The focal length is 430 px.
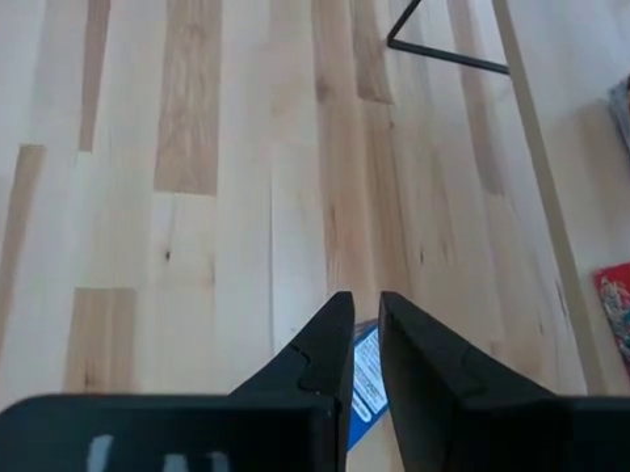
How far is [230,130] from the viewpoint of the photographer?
35.9 centimetres

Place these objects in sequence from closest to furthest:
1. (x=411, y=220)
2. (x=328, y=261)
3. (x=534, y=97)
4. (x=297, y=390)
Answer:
(x=297, y=390), (x=534, y=97), (x=328, y=261), (x=411, y=220)

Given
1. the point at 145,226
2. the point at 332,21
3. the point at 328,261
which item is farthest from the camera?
the point at 332,21

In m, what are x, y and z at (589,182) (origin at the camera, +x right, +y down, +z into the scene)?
(0.176, -0.034, 0.268)

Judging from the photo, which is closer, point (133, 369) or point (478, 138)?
point (133, 369)

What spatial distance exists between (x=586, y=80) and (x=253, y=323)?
11.71 inches

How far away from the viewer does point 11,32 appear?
1.055 ft

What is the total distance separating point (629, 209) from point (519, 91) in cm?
10.6

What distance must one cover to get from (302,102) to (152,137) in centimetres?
13.6

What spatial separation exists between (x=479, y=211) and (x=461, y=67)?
178 mm

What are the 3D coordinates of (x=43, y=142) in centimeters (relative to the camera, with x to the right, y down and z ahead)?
(-19.1, -6.6, 30.5)

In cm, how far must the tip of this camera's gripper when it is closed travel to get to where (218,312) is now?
22.1

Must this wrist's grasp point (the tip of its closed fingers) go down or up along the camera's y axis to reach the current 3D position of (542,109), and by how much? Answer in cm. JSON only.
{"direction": "up", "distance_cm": 10.2}

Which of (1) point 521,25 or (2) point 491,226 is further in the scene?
(2) point 491,226

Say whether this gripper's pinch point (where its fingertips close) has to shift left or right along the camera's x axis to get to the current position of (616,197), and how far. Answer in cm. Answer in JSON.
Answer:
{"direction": "right", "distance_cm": 18.3}

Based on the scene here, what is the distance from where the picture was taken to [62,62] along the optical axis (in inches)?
12.91

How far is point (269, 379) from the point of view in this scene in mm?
63

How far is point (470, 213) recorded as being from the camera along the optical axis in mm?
421

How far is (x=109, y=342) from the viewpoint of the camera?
281 mm

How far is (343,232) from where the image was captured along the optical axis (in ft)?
1.199

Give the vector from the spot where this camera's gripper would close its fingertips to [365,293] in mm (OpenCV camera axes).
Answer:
(29, 28, 246)

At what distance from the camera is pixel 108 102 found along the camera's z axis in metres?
0.330

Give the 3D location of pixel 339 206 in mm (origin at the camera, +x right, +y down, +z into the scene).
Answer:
(21, -25, 372)

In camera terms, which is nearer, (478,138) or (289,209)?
(289,209)

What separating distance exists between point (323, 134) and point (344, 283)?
0.138 metres

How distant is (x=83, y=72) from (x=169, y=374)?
0.236 meters

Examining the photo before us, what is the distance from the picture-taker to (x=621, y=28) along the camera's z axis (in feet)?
1.123
